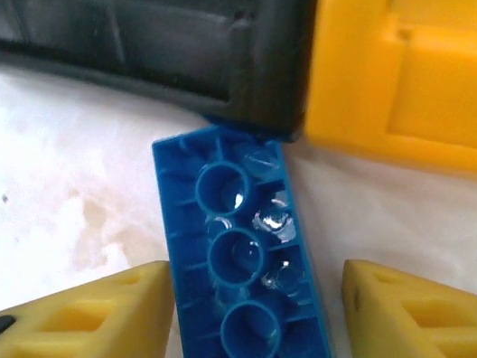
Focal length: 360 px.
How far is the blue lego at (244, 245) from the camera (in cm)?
8.8
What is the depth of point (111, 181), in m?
0.116
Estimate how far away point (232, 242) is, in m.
0.090
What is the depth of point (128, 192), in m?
0.114
